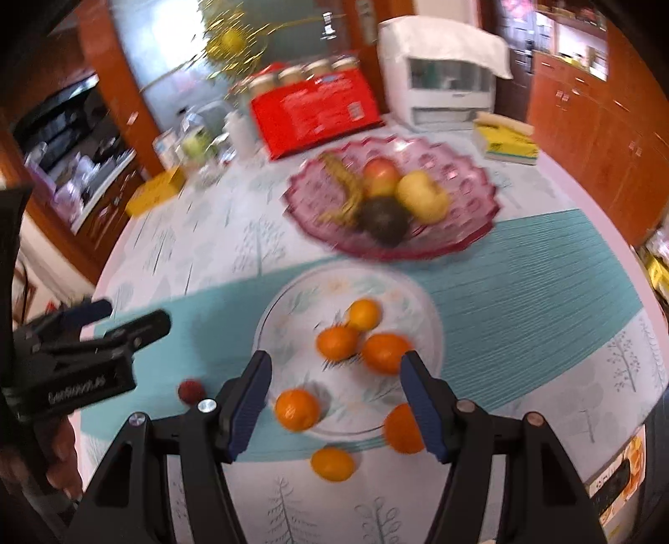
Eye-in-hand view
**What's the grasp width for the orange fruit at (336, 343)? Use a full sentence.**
The orange fruit at (336, 343) is roughly 0.039 m across.

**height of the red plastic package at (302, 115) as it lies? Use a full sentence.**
As it sits, the red plastic package at (302, 115) is 0.145 m tall.

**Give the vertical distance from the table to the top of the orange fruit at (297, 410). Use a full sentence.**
The top of the orange fruit at (297, 410) is 0.037 m above the table.

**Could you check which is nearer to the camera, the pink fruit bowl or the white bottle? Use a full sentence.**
In the comparison between the pink fruit bowl and the white bottle, the closer to the camera is the pink fruit bowl.

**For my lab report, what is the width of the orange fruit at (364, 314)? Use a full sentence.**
From the image, the width of the orange fruit at (364, 314) is estimated at 0.034 m.

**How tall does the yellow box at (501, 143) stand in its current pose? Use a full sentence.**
As it sits, the yellow box at (501, 143) is 0.061 m tall.

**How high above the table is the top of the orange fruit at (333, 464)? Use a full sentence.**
The top of the orange fruit at (333, 464) is 0.027 m above the table.

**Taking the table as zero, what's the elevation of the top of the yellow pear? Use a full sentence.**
Measured up from the table, the highest point of the yellow pear is at 0.072 m.

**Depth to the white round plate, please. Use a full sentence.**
The range from the camera to the white round plate is 0.224 m.

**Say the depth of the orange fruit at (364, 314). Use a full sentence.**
Seen from the camera, the orange fruit at (364, 314) lies at a depth of 0.244 m.

